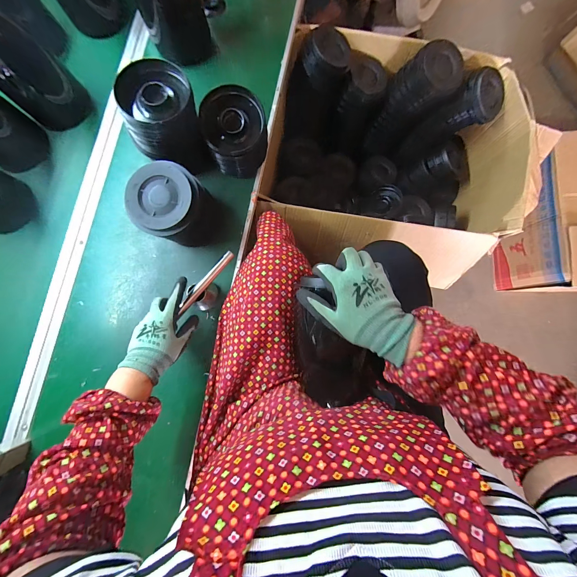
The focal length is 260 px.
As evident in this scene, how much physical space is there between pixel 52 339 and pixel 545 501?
0.777 m

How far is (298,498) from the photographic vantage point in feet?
0.690

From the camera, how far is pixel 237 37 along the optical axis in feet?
2.190

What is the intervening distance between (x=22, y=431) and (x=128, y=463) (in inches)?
14.08

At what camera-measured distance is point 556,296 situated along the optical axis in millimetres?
1291

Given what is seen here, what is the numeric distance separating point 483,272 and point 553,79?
1216 mm

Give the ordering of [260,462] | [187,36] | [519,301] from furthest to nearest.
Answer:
1. [519,301]
2. [187,36]
3. [260,462]

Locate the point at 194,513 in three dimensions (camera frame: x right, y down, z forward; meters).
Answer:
(-0.080, 0.191, 0.220)

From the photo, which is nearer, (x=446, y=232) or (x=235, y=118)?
(x=235, y=118)

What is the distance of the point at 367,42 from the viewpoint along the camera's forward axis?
698 mm

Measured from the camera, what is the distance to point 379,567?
0.175m

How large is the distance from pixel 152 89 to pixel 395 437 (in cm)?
61.7

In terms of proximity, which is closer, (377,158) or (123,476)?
(123,476)

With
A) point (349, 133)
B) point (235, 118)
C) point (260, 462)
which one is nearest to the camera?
point (260, 462)

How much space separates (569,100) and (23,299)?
2550 millimetres

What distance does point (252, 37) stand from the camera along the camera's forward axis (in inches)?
26.30

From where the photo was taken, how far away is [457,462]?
0.226m

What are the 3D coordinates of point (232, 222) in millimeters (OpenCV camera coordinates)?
(-124, -145, 574)

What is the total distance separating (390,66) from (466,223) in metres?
0.491

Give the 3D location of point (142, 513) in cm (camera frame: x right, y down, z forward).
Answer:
(-25.6, 39.4, 45.5)

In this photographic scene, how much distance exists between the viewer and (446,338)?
279 millimetres

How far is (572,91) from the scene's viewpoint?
4.572 feet

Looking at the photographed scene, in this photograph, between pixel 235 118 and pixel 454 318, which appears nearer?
pixel 235 118
